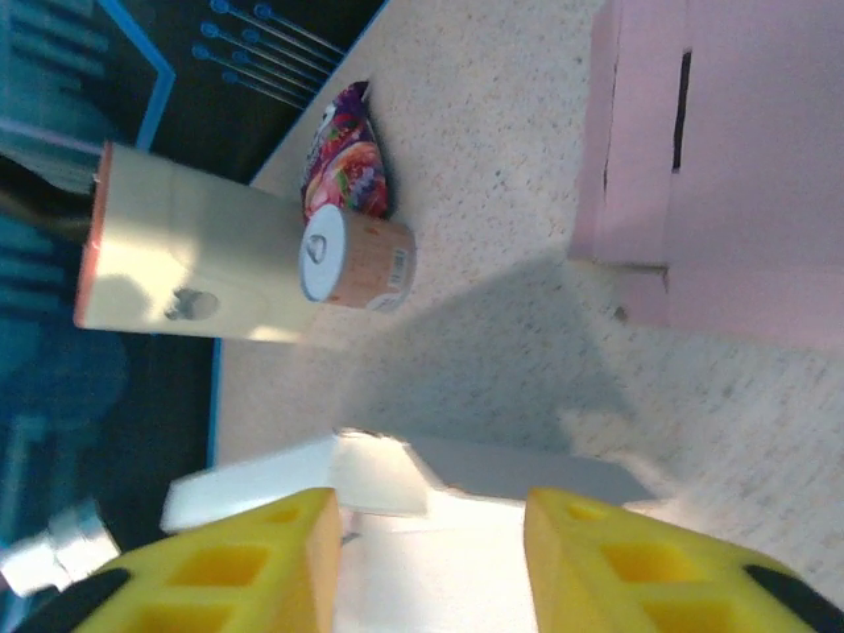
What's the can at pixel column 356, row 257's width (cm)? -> 6.8 centimetres
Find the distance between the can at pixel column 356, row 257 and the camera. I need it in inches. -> Looks like 14.3 inches.
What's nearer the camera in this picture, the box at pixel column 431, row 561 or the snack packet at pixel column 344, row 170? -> I'd say the box.
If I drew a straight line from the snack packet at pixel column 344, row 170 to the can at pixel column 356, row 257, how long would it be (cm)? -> The distance is about 11.3 centimetres.
